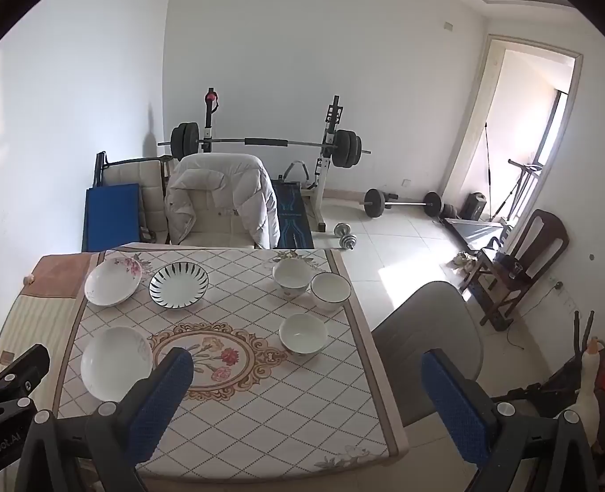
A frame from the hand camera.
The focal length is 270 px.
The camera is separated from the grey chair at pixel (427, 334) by 74 centimeters.
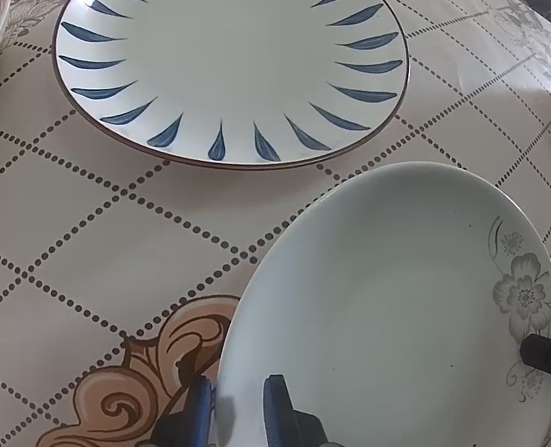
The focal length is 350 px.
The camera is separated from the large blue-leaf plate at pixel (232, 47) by 18 centimeters.
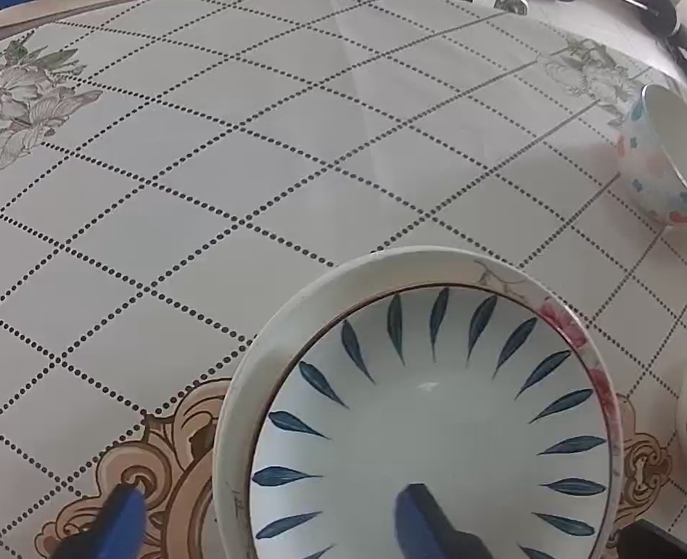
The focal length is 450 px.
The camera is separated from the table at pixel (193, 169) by 25 centimeters.
